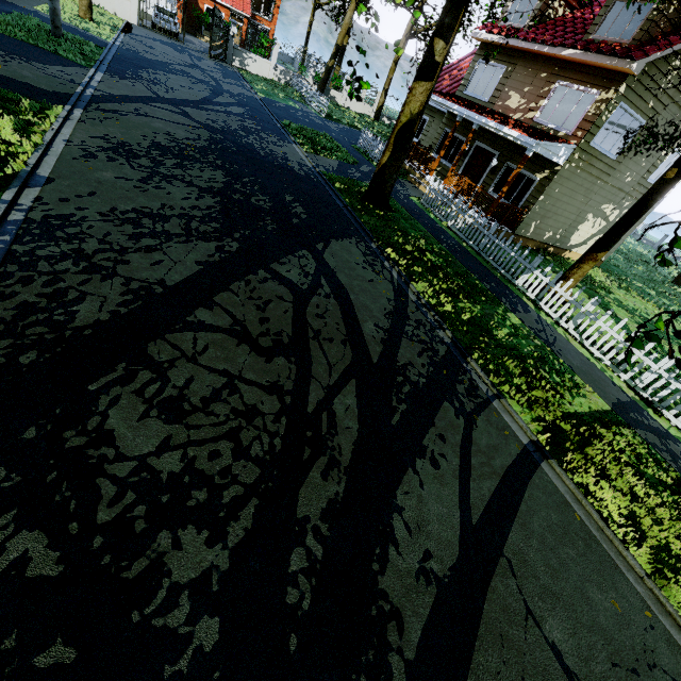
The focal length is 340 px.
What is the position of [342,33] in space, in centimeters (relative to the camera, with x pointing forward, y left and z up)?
(2647, -12, 2386)

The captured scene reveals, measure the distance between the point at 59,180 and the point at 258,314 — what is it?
4315mm

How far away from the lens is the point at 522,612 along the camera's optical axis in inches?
128

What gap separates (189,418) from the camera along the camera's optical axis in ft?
11.3

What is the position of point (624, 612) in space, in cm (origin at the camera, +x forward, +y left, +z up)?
(366, -304, -292)

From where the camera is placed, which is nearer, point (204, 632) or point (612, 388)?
point (204, 632)

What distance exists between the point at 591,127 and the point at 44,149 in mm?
15961

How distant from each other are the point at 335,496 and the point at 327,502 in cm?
12

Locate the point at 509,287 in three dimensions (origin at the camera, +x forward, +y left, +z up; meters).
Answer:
(10.18, -5.04, 1.57)

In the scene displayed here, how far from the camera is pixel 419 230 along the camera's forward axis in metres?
11.1

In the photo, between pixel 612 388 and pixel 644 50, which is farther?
pixel 644 50

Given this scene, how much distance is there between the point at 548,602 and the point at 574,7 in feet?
69.4

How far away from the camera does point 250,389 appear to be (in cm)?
398

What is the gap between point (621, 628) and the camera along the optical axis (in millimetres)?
3504

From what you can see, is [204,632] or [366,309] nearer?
[204,632]

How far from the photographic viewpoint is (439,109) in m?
19.0

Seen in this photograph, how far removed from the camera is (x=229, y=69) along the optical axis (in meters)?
23.9

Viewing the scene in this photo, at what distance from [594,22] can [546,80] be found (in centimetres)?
190

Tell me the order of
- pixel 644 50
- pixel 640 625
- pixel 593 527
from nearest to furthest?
pixel 640 625
pixel 593 527
pixel 644 50

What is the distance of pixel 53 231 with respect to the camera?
15.7 ft

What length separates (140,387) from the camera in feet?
11.5

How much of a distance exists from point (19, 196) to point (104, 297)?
2635mm

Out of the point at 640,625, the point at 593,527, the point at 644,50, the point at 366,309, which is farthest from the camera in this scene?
the point at 644,50
